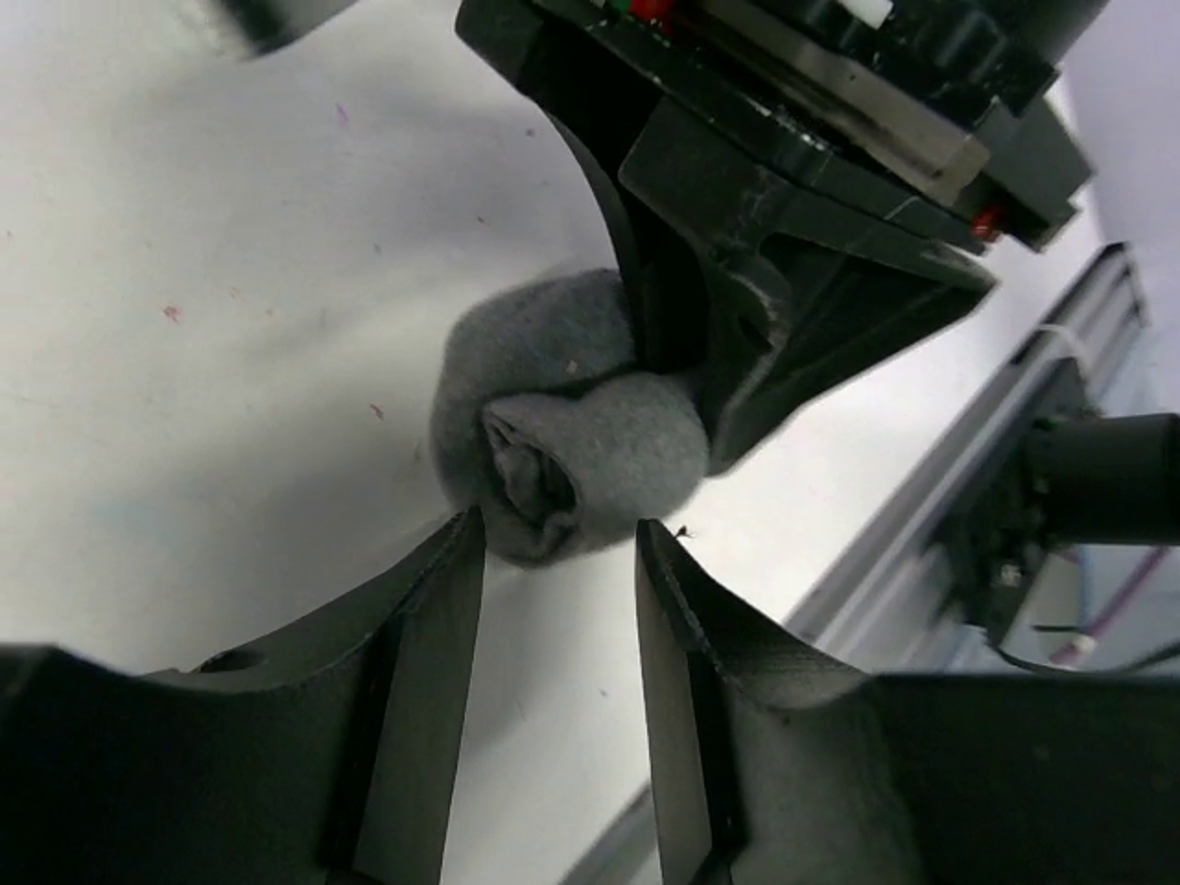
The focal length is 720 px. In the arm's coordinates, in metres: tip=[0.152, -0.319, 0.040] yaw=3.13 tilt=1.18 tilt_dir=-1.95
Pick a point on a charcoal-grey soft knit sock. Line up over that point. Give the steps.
Charcoal-grey soft knit sock: at (572, 443)
Where the gripper would land: (558, 532)
Error right in the image ≈ -0.003 m
Error up in the image ≈ 0.018 m
Image right, in the arm's axes = (cos(yaw), sin(yaw)) = (cos(3.13), sin(3.13)) = (-1.000, 0.012)
Image up, in the arm's axes = (-sin(yaw), cos(yaw)) = (-0.012, -1.000)
Move = error right × image right + error up × image up = -0.003 × (-1.000, 0.012) + 0.018 × (-0.012, -1.000) = (0.003, -0.018) m
New position = tip + move = (0.152, -0.319) + (0.003, -0.018) = (0.155, -0.337) m
Length of the move = √(0.003² + (-0.018)²) = 0.018 m
Lined up before moving (within 0.02 m)? 0.018 < 0.02, so yes
